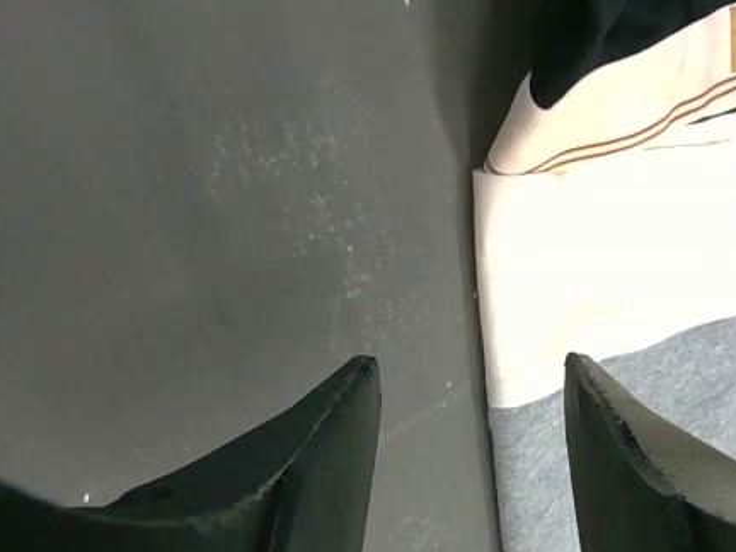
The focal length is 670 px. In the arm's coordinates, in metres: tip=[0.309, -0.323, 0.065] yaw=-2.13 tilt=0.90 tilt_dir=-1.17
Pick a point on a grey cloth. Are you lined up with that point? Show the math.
Grey cloth: at (707, 379)
Spot straight below the gripper: (371, 330)
Error right in the picture: about 0.161 m
Error up in the picture: about -0.046 m
Picture right, in the arm's axes = (cos(yaw), sin(yaw)) = (cos(-2.13), sin(-2.13)) = (-0.531, -0.848)
Picture up, in the arm's axes = (-sin(yaw), cos(yaw)) = (0.848, -0.531)
Move = error right * picture right + error up * picture up = 0.161 * (-0.531, -0.848) + (-0.046) * (0.848, -0.531) = (-0.124, -0.112) m
Goal = tip + move = (0.309, -0.323) + (-0.124, -0.112) = (0.185, -0.435) m
Distance to move = sqrt((-0.124)^2 + (-0.112)^2) = 0.167 m
Lined up (within 0.02 m)? 0.167 >= 0.02, so no
